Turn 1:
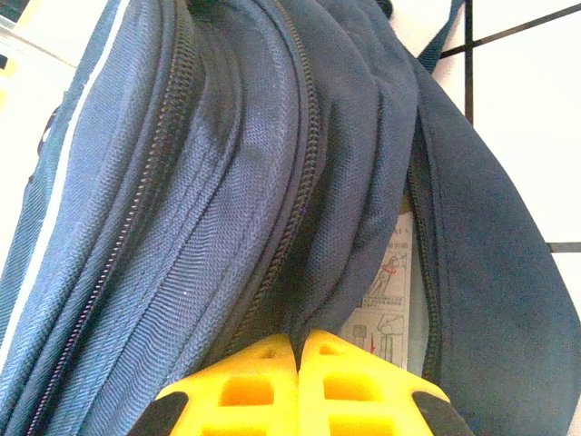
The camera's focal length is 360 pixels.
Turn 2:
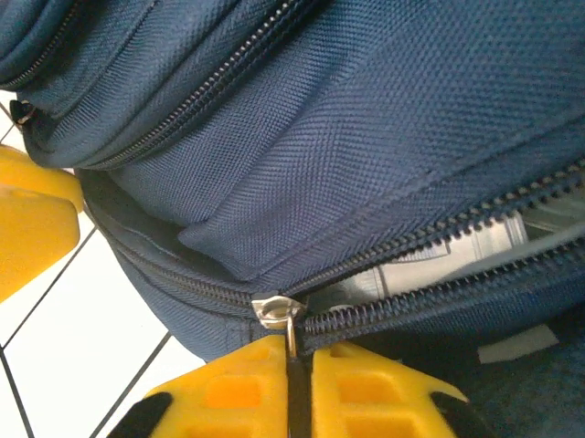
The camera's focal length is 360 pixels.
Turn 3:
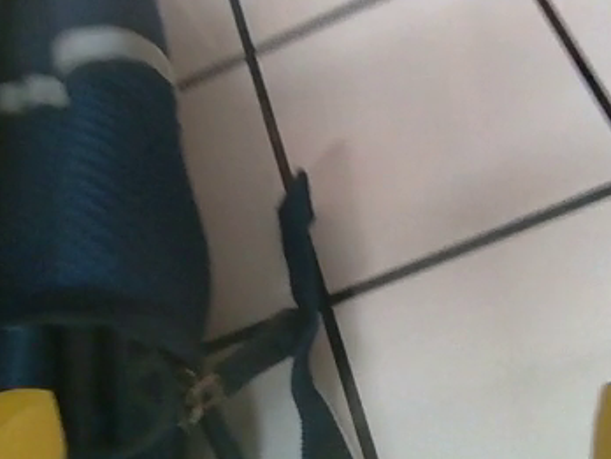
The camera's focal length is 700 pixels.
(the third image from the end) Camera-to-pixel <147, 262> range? About 83 millimetres
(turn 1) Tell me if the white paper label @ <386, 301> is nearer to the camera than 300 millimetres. Yes
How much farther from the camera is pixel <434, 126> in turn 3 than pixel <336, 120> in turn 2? 145 millimetres
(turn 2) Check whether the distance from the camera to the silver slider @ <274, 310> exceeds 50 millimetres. Yes
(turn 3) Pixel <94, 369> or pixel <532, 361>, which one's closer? Pixel <94, 369>
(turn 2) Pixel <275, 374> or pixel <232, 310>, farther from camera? Pixel <232, 310>
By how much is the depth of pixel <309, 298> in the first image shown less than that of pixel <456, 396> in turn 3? 97 millimetres
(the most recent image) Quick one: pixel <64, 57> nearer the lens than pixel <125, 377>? No
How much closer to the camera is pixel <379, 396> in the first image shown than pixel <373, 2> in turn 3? 179 millimetres
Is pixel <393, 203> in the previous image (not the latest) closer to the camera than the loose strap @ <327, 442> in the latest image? Yes
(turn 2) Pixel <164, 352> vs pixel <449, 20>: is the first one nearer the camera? No
